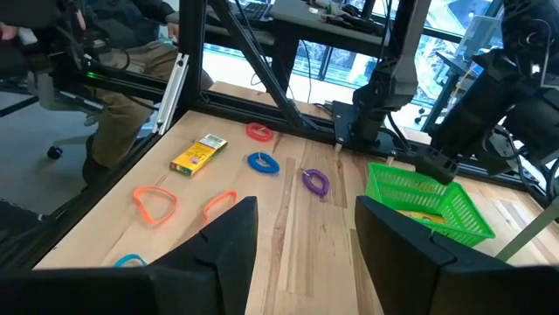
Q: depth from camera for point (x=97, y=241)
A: Around 29.4 centimeters.
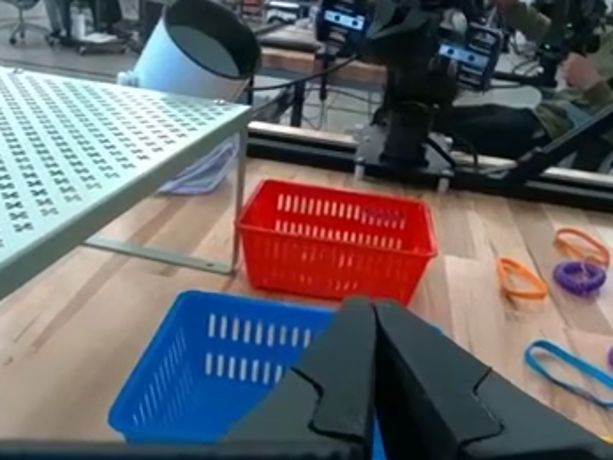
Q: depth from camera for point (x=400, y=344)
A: Around 8.5 centimeters.
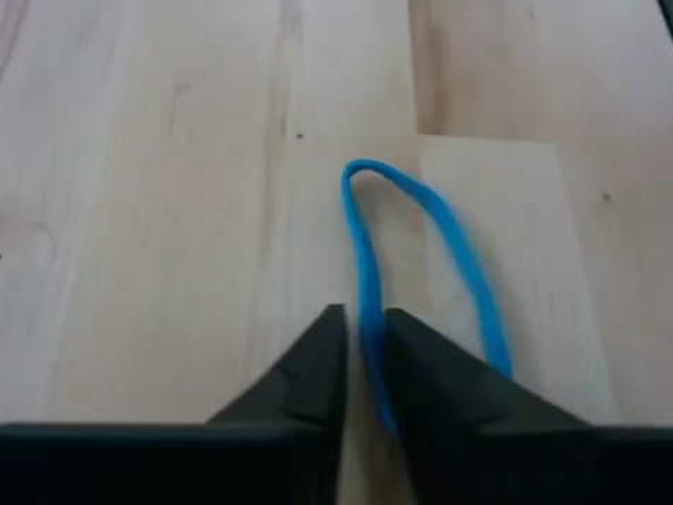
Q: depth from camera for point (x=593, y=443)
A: Around 3.6 centimeters.
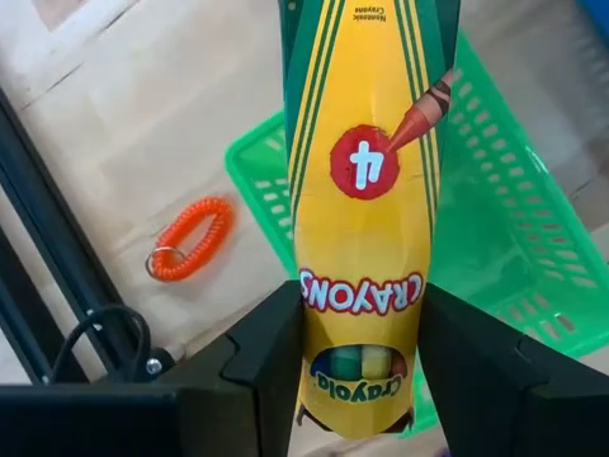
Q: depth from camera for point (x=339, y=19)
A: Around 7.6 centimeters.
